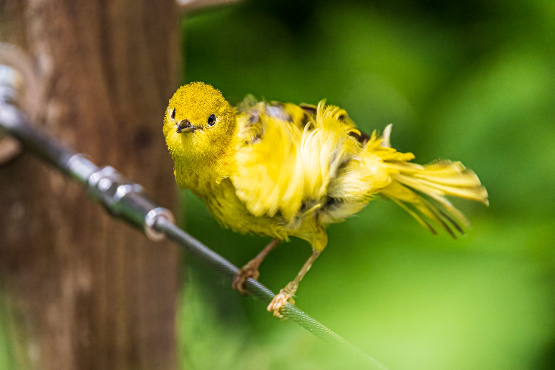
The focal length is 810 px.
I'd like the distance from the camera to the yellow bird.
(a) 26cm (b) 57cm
a
